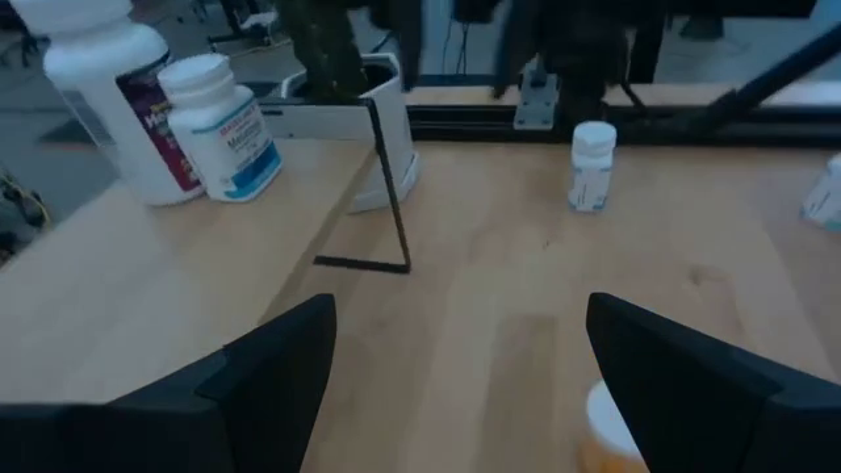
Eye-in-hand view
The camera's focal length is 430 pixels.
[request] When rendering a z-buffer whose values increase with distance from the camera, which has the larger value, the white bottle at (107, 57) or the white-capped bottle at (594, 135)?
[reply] the white-capped bottle
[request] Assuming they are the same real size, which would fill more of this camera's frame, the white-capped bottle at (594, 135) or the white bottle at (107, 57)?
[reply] the white bottle
